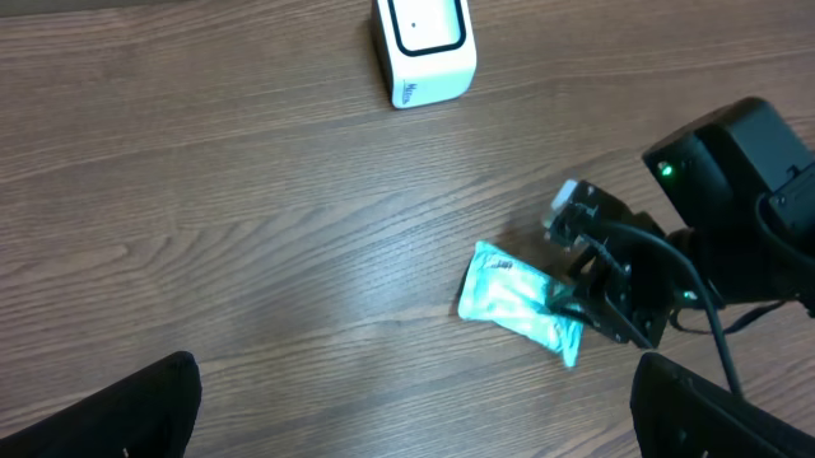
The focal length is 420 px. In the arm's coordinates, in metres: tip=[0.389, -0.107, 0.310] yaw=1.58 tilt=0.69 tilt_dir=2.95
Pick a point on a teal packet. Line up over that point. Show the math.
Teal packet: at (507, 293)
Where the gripper would land: (354, 336)
Offset right in the image ≈ 0.152 m
Offset up in the image ≈ 0.044 m
Image right, in the arm's axes = (cos(yaw), sin(yaw)) = (cos(1.58), sin(1.58)) = (-0.009, 1.000)
Image up, in the arm's axes = (-sin(yaw), cos(yaw)) = (-1.000, -0.009)
Move = offset right × image right + offset up × image up = 0.152 × (-0.009, 1.000) + 0.044 × (-1.000, -0.009) = (-0.045, 0.152) m
New position = tip + move = (0.389, -0.107) + (-0.045, 0.152) = (0.344, 0.045) m
Length of the move = √((-0.045)² + 0.152²) = 0.159 m
Lined up already (within 0.02 m)? 0.159 ≥ 0.02, so no
